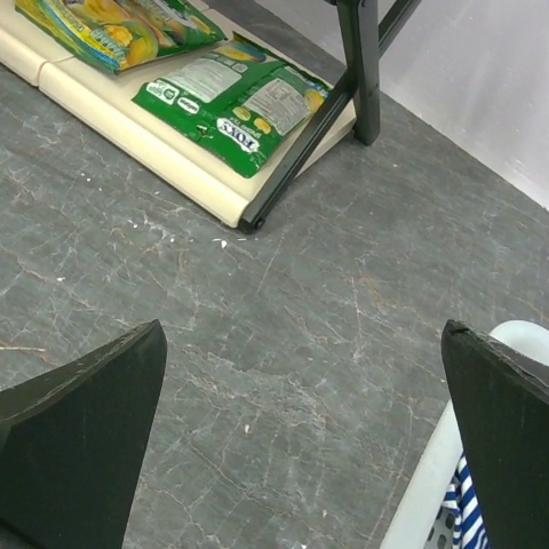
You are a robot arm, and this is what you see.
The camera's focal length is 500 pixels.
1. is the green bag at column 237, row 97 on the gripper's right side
No.
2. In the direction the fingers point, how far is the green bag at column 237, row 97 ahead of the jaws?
Close to 13.4 in.
